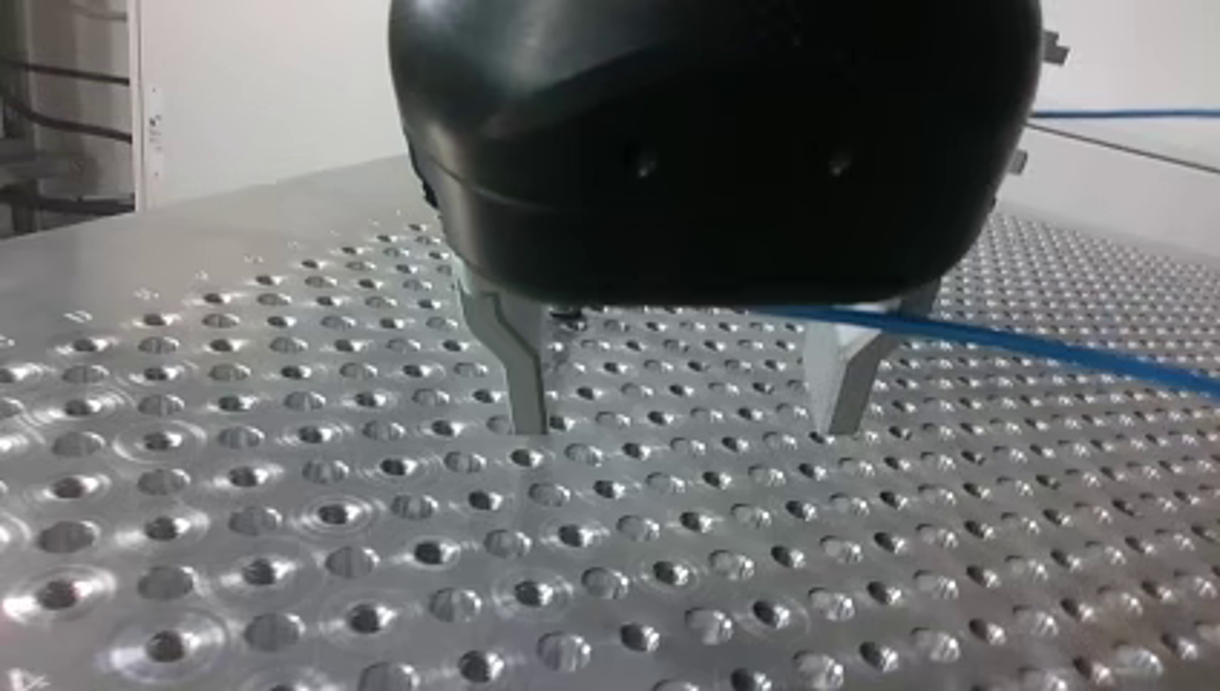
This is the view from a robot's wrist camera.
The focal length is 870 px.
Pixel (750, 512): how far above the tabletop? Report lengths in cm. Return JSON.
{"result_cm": 0.0}

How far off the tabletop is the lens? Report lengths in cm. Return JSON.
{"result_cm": 10.2}

